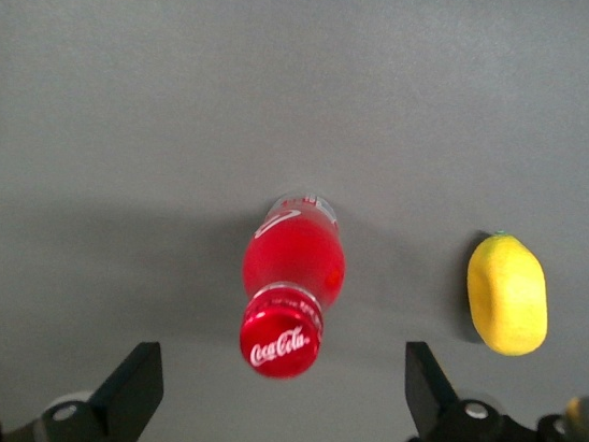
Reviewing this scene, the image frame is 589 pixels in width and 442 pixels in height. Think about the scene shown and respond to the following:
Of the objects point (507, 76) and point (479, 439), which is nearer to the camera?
point (479, 439)

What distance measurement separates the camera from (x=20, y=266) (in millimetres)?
328

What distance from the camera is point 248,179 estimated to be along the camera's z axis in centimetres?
30.6

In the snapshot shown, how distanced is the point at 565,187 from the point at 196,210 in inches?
10.80

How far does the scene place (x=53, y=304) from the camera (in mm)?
333

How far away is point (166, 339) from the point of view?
33.5 centimetres

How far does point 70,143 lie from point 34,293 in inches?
4.86

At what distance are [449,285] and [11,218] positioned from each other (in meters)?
0.340

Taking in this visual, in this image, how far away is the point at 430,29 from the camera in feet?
0.919

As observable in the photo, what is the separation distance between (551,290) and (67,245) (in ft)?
1.231

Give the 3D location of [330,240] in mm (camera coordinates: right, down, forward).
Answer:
(18, 10, 211)

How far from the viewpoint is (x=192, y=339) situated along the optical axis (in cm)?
33.3

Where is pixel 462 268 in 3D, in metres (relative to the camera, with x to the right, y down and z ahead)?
(0.128, 0.036, 0.312)

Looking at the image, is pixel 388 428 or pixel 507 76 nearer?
pixel 507 76

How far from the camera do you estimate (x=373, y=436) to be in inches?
13.52

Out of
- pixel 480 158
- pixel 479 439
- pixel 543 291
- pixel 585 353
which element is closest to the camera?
pixel 479 439

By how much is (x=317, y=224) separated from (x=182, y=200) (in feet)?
0.447

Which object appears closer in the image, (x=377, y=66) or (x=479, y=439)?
(x=479, y=439)

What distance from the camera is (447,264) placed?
12.29 inches

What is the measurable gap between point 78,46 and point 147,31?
0.051m

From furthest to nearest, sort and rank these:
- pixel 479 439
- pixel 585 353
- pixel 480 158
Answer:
pixel 585 353 > pixel 480 158 > pixel 479 439

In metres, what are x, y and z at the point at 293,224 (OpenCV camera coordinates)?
(0.000, 0.001, 0.204)

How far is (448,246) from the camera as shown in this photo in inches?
12.19
